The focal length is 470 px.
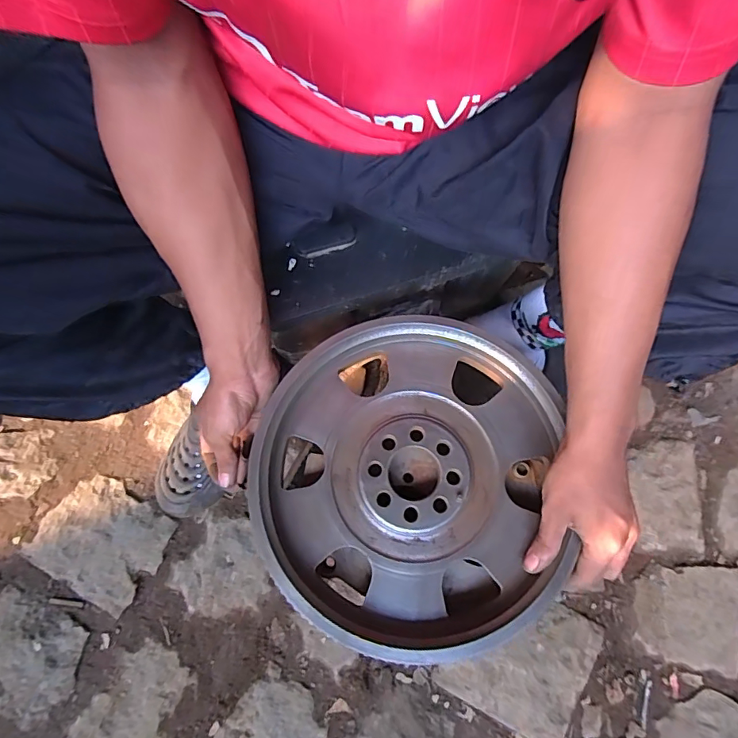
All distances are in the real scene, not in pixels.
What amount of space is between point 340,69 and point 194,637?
735 millimetres

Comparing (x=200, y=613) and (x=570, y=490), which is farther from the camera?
(x=200, y=613)

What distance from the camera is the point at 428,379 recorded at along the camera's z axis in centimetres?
49.1

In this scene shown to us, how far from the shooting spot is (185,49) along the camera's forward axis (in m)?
0.308

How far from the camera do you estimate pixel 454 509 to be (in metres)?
0.447

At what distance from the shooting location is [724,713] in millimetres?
661

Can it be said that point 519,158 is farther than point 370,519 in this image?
No

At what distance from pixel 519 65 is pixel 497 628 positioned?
418mm

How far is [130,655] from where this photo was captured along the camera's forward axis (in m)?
0.664

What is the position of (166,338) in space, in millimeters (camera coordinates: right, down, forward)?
(-222, -34, 512)

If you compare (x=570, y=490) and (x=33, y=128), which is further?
(x=570, y=490)

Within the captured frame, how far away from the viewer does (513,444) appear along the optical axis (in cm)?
46.8

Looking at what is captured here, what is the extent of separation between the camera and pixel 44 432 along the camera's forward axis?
0.725m

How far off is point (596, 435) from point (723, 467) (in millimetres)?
527

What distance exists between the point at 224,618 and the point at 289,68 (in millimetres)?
699

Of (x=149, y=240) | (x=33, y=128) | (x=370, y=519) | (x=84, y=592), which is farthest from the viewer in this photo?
(x=84, y=592)

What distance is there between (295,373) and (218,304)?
105mm

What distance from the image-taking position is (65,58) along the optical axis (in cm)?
34.3

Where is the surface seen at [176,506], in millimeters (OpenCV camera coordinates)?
(-260, 186, 630)

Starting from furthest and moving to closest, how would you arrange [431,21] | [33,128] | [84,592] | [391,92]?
1. [84,592]
2. [33,128]
3. [391,92]
4. [431,21]

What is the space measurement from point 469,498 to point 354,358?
181 mm

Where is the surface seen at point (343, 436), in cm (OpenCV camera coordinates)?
(-2.6, 6.9, 47.2)

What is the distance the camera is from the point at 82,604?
674mm
